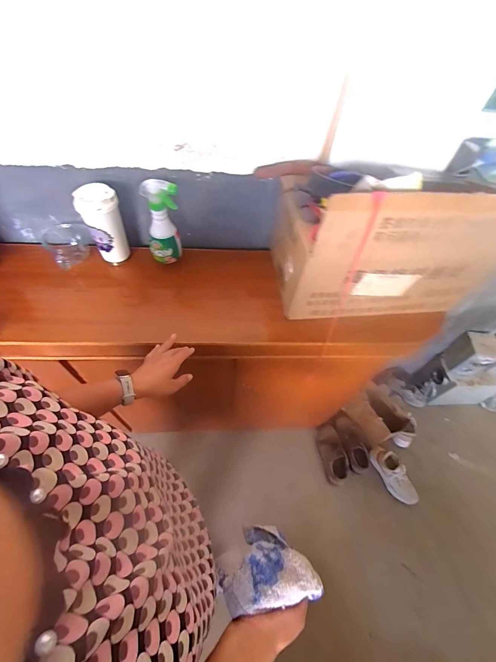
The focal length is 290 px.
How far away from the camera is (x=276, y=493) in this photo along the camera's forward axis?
1.295 meters

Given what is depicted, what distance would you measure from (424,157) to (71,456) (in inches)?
34.78

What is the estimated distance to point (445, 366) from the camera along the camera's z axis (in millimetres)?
1507

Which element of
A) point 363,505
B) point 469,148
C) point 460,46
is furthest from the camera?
point 363,505

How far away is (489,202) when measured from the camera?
48.4 centimetres

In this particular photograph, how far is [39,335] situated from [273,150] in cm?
66.4

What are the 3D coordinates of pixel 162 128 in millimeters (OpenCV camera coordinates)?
(-170, -404, 585)

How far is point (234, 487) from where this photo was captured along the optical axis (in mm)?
1316

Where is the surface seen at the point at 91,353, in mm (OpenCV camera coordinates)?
(-374, 55, 702)

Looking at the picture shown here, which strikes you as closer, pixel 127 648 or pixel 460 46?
pixel 127 648

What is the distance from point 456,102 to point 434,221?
0.317 m

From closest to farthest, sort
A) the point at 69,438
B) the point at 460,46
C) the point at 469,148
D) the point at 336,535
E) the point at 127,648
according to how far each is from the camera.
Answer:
the point at 127,648 → the point at 69,438 → the point at 460,46 → the point at 469,148 → the point at 336,535

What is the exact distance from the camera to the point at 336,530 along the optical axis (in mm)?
1254

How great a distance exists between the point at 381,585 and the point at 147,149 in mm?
1730

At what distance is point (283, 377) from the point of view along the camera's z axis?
0.879m

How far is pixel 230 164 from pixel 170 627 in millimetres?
767

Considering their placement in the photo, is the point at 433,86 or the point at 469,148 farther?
the point at 469,148

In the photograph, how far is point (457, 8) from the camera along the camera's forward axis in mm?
471

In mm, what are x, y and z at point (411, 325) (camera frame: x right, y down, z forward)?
(416, -15, 745)

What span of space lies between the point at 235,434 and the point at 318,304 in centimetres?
94.9

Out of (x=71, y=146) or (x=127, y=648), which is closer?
(x=127, y=648)

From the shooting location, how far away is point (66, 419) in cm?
28.6

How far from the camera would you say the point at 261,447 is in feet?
4.619
